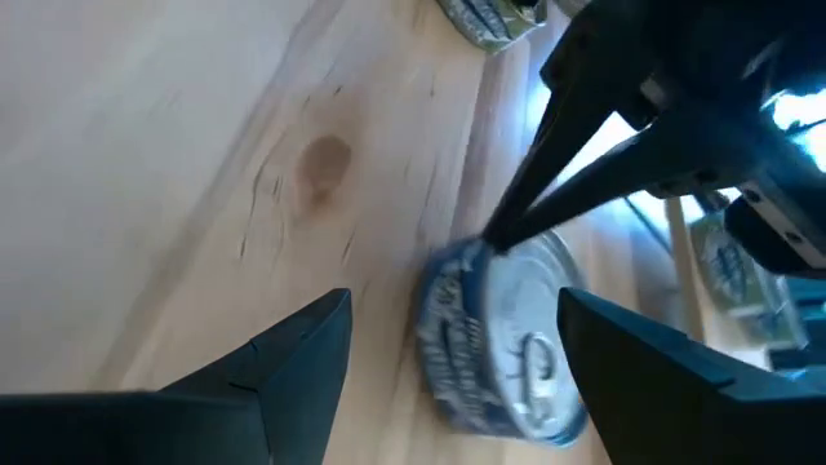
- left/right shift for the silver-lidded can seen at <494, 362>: Right 14 mm
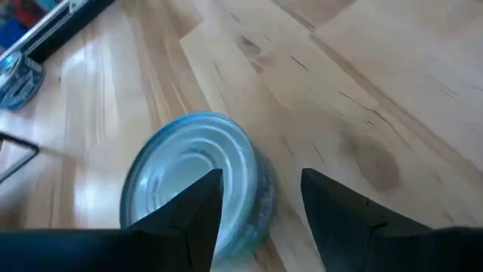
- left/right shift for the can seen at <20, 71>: Left 326 mm
